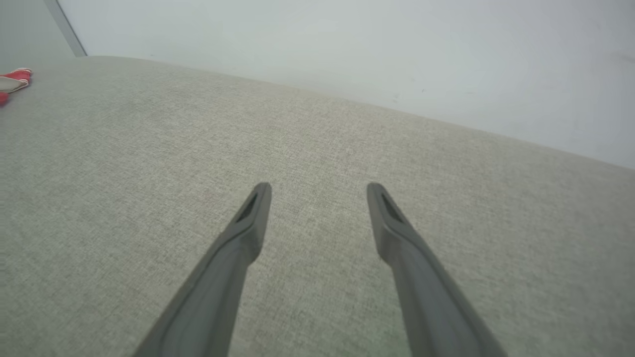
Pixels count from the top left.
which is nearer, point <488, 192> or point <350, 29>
point <488, 192>
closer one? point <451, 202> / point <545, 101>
point <451, 202>
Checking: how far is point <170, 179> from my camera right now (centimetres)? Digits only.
18.2
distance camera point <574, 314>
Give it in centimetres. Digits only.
12.0
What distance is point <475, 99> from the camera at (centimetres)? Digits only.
39.0
